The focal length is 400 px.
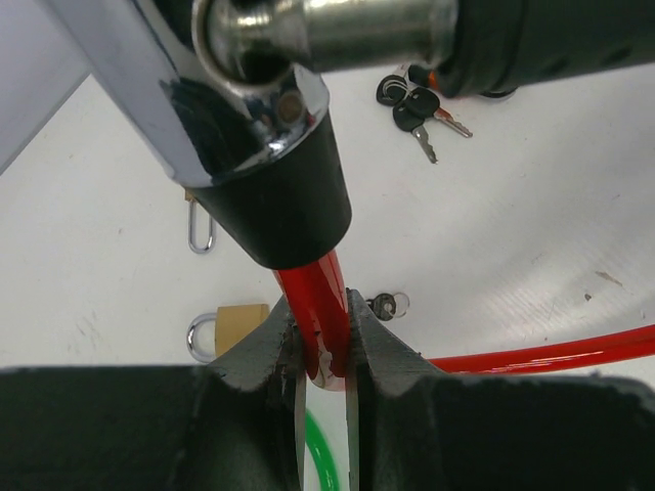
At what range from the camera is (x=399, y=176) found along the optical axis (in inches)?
11.54

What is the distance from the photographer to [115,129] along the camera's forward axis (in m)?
0.40

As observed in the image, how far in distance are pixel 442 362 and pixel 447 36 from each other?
23.0cm

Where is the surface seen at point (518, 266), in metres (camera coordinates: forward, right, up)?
(0.257, 0.123, -0.011)

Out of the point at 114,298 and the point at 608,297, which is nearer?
the point at 608,297

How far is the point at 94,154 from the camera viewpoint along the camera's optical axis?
40.1 centimetres

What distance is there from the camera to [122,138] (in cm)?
39.2

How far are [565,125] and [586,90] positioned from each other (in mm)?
27

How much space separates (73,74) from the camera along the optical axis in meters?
0.43

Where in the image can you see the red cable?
(312, 292)

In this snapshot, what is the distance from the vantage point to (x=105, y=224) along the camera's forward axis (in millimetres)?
381

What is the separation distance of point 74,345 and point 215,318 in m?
0.16

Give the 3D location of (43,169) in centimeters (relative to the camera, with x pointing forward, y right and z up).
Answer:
(42.3, -30.4, 8.6)

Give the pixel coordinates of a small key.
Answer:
(387, 304)

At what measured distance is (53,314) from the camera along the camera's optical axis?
1.260 feet

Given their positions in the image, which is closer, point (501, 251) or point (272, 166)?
point (272, 166)

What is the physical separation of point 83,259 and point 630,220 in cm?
44.3

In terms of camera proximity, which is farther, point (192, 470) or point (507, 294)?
point (507, 294)

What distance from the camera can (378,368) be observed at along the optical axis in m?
0.08

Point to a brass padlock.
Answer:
[237,328]
